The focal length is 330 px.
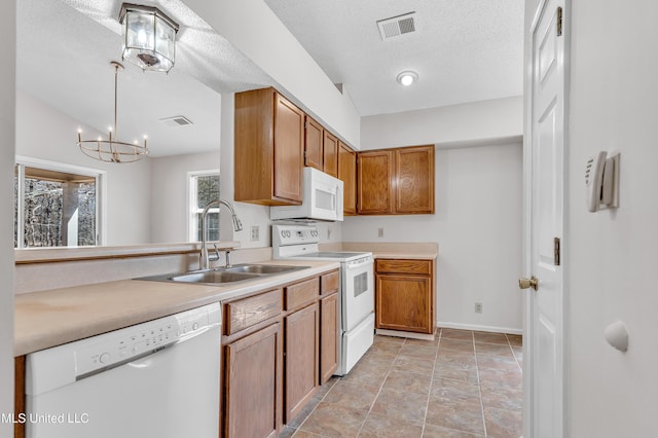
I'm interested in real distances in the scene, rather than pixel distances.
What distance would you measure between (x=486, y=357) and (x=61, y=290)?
313cm

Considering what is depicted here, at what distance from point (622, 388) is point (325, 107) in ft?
9.21

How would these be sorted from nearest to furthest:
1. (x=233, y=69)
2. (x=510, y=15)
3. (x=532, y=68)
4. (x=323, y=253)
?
(x=532, y=68)
(x=233, y=69)
(x=510, y=15)
(x=323, y=253)

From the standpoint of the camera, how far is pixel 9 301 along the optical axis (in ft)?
2.12

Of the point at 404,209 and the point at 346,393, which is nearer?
the point at 346,393

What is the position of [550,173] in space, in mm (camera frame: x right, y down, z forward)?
(826, -171, 1232)

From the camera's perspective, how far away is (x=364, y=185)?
158 inches

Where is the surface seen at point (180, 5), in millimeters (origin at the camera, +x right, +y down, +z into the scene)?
(-674, -967, 1498)

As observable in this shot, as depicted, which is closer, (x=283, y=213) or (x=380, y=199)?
(x=283, y=213)

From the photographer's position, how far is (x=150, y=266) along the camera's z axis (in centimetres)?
174

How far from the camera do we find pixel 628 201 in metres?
0.58

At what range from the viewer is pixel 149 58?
64.3 inches

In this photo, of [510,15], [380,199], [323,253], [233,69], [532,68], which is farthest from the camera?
[380,199]

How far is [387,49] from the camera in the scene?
9.48 feet

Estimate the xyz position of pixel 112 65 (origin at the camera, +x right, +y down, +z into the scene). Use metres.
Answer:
(-2.07, -1.47, 3.17)

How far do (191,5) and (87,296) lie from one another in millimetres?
1320

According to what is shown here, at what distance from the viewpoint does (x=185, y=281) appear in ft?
5.73

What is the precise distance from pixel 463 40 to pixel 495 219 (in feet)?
6.36

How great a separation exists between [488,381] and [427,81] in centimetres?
275

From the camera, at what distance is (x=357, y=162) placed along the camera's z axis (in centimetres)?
407

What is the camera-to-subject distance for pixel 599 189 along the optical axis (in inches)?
25.6

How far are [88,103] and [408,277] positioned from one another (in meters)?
4.22
